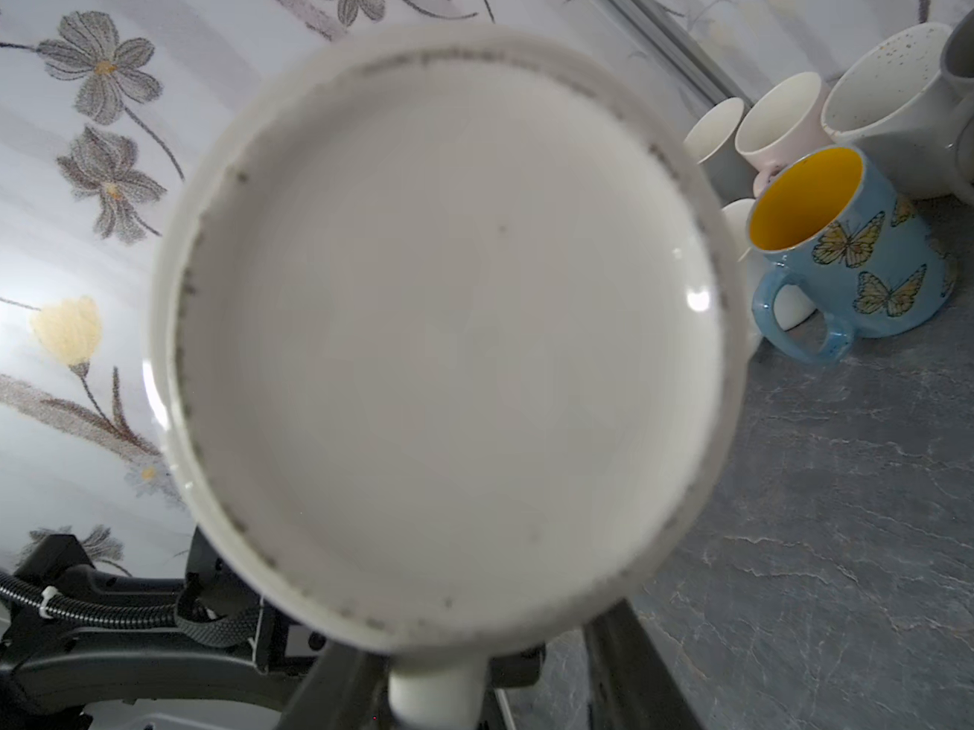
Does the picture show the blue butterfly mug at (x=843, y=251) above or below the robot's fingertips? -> above
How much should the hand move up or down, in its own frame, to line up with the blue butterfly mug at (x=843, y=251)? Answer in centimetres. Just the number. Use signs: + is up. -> -2.3
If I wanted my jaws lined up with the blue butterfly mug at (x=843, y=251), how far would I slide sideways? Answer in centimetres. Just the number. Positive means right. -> 23.0
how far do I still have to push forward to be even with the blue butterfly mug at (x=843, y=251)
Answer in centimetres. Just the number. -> 24.7
